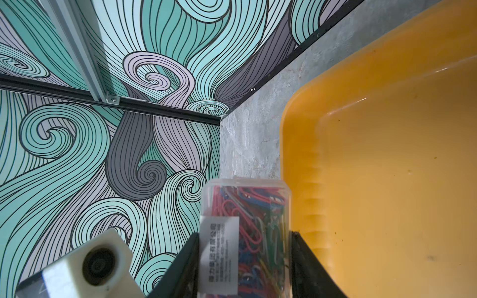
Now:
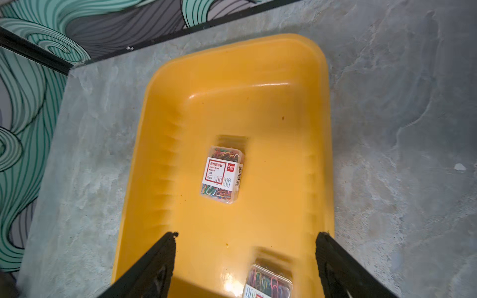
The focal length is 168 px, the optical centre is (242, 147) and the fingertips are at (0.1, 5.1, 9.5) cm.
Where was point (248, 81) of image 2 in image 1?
[408, 75]
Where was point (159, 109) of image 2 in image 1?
[294, 139]
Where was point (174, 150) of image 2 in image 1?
[316, 180]
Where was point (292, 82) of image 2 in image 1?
out of view
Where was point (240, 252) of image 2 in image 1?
out of view
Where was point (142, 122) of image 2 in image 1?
[282, 153]
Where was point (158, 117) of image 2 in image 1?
[294, 149]
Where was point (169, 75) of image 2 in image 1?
[301, 102]
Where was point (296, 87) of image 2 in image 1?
out of view
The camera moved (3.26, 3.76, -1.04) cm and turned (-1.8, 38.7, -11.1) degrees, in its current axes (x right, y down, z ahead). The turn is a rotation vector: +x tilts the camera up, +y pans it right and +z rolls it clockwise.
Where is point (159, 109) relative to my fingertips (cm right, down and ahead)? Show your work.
Same point in image 1: (294, 139)
Lens distortion: small
Without the rotation = (294, 139) rotated by (1.8, -38.7, 11.1) degrees = (178, 132)
Parallax in y = 132 - 109 = 23 px
Pixels from centre = 132 - 147 = -15 px
Depth = (focal length × move down - pixels from centre × move ahead) / parallax = (168 × 3.76 - (-15) × (-1.04)) / 23 = (631.68 - 15.6) / 23 = 616.08 / 23 = 26.8 cm
Right of the camera ≈ -13.3 cm
Down from the camera ≈ -5.7 cm
From the fingertips = (right, down, depth) - fingertips = (-13.3, -5.7, 26.8) - (0.1, 5.1, 9.5) = (-13.4, -10.8, 17.3) cm
Would closing now pinch that exact spot? no
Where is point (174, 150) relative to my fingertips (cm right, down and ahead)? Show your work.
Same point in image 1: (316, 180)
Lens distortion: small, but non-square pixels can throw off triangulation
Depth by eye ≈ 29.0 cm
Right of the camera = (x - centre x) × depth / focal length = (174 - 242) × 29.0 / 168 = -11.7 cm
Down from the camera = (y - centre y) × depth / focal length = (150 - 147) × 29.0 / 168 = 0.5 cm
From the fingertips = (right, down, depth) - fingertips = (-11.7, 0.5, 29.0) - (0.1, 5.1, 9.5) = (-11.8, -4.6, 19.5) cm
Would closing now pinch that exact spot? no
